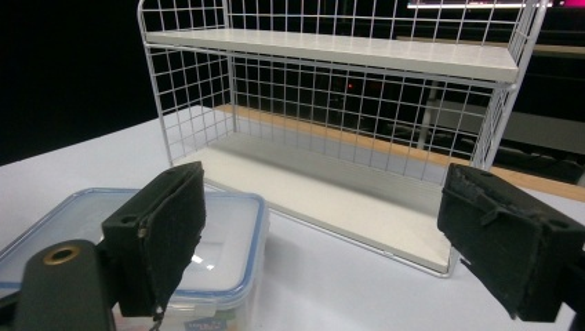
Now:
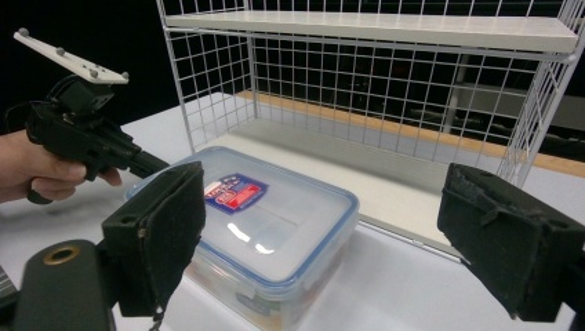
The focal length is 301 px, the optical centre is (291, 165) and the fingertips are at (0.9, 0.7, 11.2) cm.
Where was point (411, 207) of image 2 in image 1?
[384, 220]
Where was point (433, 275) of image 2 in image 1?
[402, 284]
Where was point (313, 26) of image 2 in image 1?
[290, 49]
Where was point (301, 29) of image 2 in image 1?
[279, 51]
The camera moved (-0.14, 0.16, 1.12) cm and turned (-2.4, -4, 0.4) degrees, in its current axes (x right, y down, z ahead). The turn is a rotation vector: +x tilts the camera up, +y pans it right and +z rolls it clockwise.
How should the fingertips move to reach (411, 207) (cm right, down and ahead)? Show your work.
Match in image 1: (384, 220)
Lens distortion: small
Without the rotation = (384, 220) rotated by (2.4, 4, -0.4) degrees = (407, 208)
Disparity in x = 407 - 411 = -4 px, too small to triangulate
Depth ~ 33.2 cm
Right of the camera = (x - centre x) * depth / focal length = (411 - 291) * 33.2 / 301 = 13.2 cm
Down from the camera = (y - centre y) * depth / focal length = (207 - 165) * 33.2 / 301 = 4.6 cm
From the fingertips = (right, down, depth) - fingertips = (13.2, 4.6, 33.2) - (0.9, 0.7, 11.2) = (12.3, 3.9, 22.0) cm
Between the fingers? no
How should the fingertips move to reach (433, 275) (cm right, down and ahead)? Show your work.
Match in image 1: (402, 284)
Lens distortion: small
Without the rotation = (402, 284) rotated by (2.4, 4, -0.4) degrees = (425, 272)
Disparity in x = 425 - 433 = -8 px, too small to triangulate
Depth ~ 27.1 cm
Right of the camera ~ 12.9 cm
Down from the camera ~ 10.0 cm
From the fingertips = (right, down, depth) - fingertips = (12.9, 10.0, 27.1) - (0.9, 0.7, 11.2) = (12.0, 9.3, 15.9) cm
Between the fingers? no
